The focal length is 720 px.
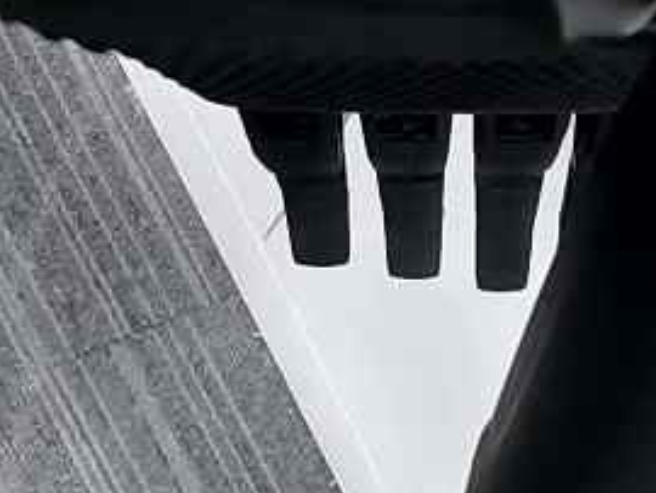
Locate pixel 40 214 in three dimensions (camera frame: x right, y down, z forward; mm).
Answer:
(-220, -23, 623)

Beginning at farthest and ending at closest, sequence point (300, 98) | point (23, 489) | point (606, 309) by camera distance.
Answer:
point (23, 489) → point (300, 98) → point (606, 309)

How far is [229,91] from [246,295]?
0.57m

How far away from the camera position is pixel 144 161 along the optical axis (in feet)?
2.17

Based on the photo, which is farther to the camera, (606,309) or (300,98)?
(300,98)

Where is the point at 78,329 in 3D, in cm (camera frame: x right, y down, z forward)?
(-19.0, 6.5, 60.6)

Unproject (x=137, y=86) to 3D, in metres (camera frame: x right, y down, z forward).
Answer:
(-0.154, -0.133, 0.665)

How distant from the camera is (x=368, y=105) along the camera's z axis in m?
0.08

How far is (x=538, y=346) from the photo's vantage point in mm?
54

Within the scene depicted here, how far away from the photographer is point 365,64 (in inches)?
2.75

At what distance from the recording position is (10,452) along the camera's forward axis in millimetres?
568

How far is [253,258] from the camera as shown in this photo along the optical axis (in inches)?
23.27

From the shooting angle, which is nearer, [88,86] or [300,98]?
[300,98]

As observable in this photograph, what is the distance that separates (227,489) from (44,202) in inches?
10.57

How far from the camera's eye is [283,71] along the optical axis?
0.07 meters

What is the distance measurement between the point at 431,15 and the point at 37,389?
58.9cm

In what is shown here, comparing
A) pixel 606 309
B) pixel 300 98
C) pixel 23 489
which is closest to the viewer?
pixel 606 309

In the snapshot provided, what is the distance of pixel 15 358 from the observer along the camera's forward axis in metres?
0.59

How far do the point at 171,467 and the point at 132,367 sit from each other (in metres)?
0.09

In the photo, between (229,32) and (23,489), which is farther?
(23,489)

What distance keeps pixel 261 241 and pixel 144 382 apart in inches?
6.04

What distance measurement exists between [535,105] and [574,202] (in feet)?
0.07

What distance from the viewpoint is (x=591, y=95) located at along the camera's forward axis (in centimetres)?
6.7
